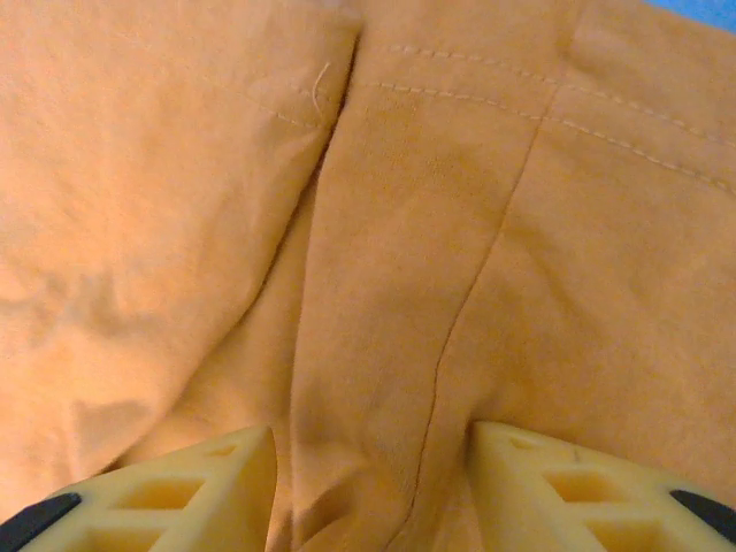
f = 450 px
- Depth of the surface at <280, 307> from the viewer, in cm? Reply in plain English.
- 10.4 centimetres.
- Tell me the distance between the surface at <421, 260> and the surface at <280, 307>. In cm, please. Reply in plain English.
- It comes to 3.5 centimetres.
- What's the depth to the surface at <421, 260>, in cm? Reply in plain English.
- Roughly 9.2 centimetres from the viewpoint.
